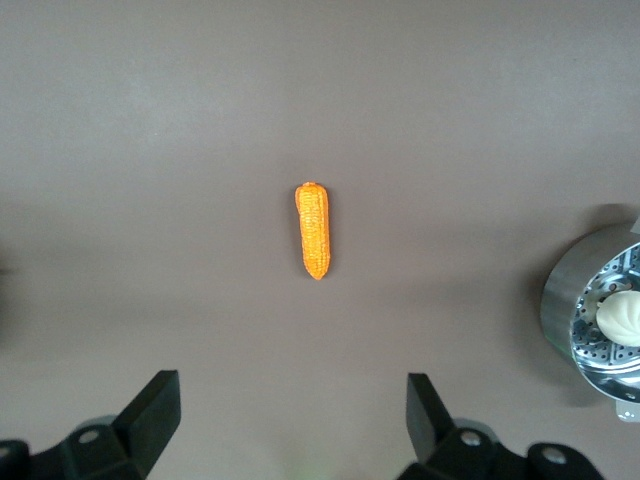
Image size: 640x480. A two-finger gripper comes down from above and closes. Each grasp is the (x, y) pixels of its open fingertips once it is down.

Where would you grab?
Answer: [[295, 231], [336, 229]]

